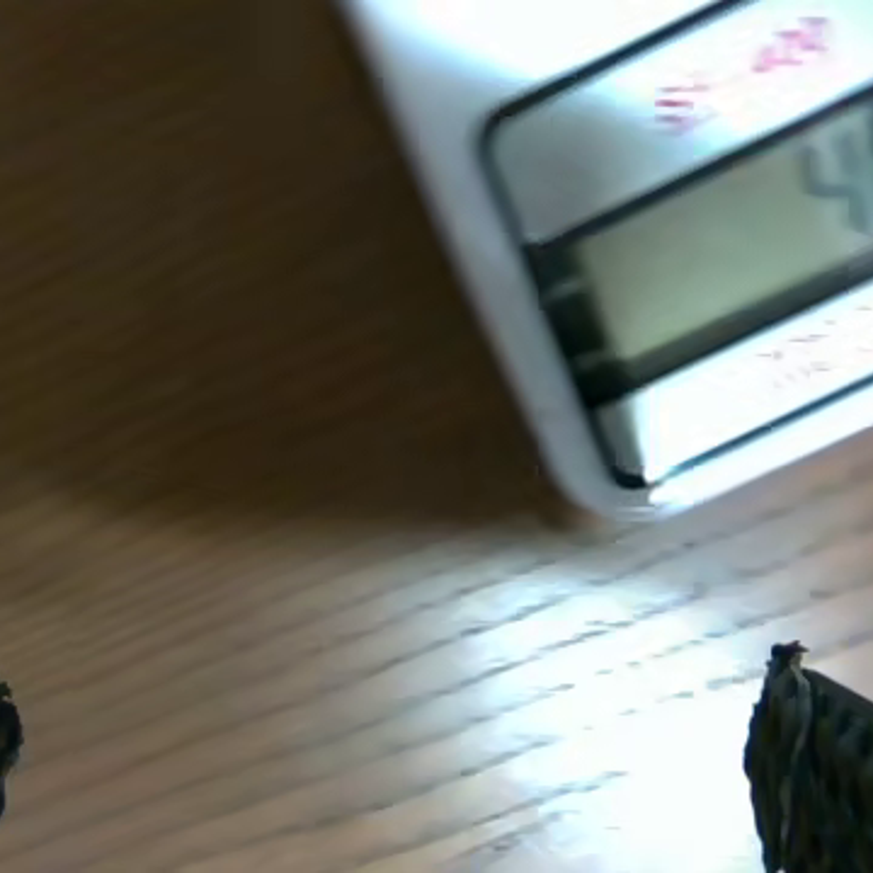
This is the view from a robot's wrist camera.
1. the 3d offset from hand to the display at x=772, y=231 in hand frame
Give it in meters. Return JSON. Positive means right and up and forward.
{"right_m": 0.052, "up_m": 0.051, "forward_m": 0.035}
